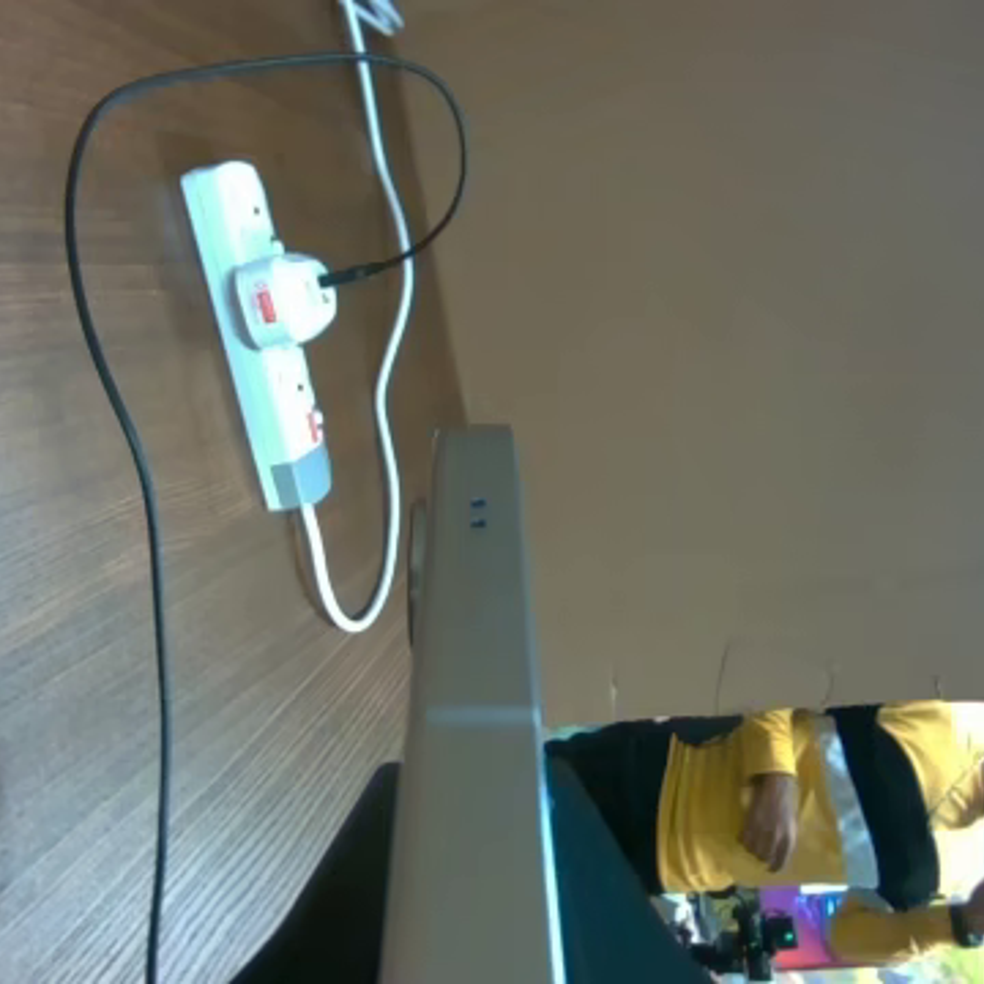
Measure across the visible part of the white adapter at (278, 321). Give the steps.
Physical size ~ 20.5 cm
Endpoints: (236, 162), (324, 495)
Size in pixels = sqrt((324 - 236)**2 + (495 - 162)**2) = 344 px
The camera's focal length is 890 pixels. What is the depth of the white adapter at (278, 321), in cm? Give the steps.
Depth = focal length * physical size / size in pixels = 890 * 20.5 / 344 = 53.0 cm
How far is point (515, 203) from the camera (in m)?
0.849
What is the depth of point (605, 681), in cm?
97.9
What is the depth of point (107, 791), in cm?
39.1
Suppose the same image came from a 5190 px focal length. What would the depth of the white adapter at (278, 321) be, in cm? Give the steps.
Depth = focal length * physical size / size in pixels = 5190 * 20.5 / 344 = 309.3 cm
